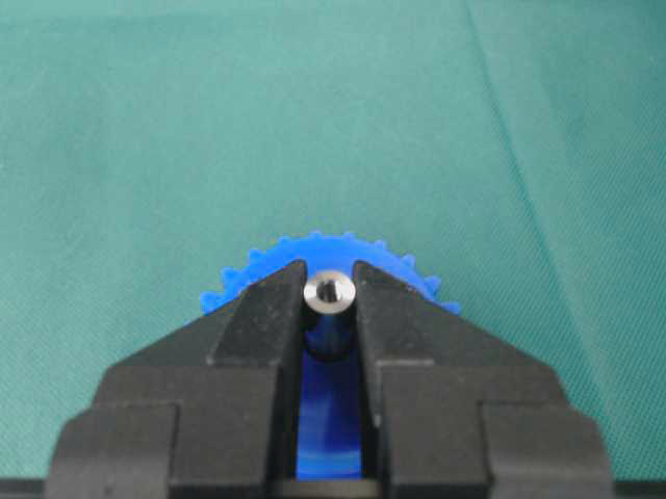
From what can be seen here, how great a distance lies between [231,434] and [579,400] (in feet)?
0.508

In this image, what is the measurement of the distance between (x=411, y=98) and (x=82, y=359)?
0.508 ft

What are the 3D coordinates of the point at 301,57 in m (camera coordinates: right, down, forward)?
(-0.011, -0.082, 0.275)

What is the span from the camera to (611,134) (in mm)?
259

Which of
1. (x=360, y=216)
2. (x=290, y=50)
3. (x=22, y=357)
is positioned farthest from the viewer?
(x=290, y=50)

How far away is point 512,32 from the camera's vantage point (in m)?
0.285

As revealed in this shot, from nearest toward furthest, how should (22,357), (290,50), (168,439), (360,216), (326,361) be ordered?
(168,439) → (326,361) → (22,357) → (360,216) → (290,50)

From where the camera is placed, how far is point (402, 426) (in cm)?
8.4

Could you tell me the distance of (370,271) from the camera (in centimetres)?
14.1

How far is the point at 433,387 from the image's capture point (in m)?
0.090

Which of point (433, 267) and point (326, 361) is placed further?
point (433, 267)

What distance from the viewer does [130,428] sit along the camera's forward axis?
80 mm

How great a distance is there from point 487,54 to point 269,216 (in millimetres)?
119

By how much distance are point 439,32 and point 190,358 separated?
22.7 cm

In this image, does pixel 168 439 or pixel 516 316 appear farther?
pixel 516 316

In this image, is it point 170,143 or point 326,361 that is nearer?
point 326,361

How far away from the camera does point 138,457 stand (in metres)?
0.079

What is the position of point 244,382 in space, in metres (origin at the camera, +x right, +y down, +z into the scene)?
(-0.011, 0.017, 0.091)

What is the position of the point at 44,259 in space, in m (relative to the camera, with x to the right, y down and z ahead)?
(-0.095, 0.000, 0.226)

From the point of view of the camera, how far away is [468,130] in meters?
0.259

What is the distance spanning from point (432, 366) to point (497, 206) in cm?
15.5

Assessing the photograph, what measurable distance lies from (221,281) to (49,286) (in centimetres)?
5.6

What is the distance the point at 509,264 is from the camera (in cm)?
22.9
